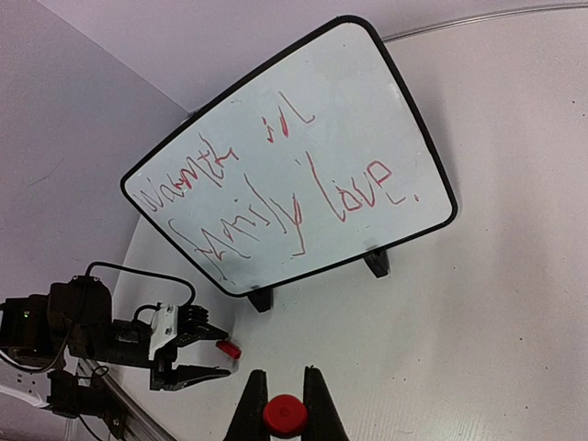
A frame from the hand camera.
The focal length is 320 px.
(1) The spot at pixel (x=206, y=343) nearer to the lens than the spot at pixel (x=94, y=365)?
[A] No [B] Yes
Solution: [B]
(2) is the spot at pixel (x=517, y=202) more distant from the lens than the spot at pixel (x=189, y=51)
[A] No [B] Yes
Solution: [A]
(3) how much farther is the spot at pixel (x=237, y=306) compared to the spot at pixel (x=276, y=219)
[A] 11.7cm [B] 20.9cm [C] 6.5cm
Solution: [A]
(4) From where this photo was taken, how far away is the spot at pixel (x=441, y=311)?
[A] 26.3cm [B] 17.3cm
Solution: [A]
(5) How far are the spot at pixel (x=517, y=202) and the spot at pixel (x=94, y=365) from each other?
[A] 128.4cm [B] 86.2cm
Solution: [B]
(6) Give the 3D distance separating the spot at pixel (x=237, y=306) and the spot at pixel (x=441, y=311).
[A] 51.0cm [B] 14.2cm [C] 27.0cm
Solution: [C]
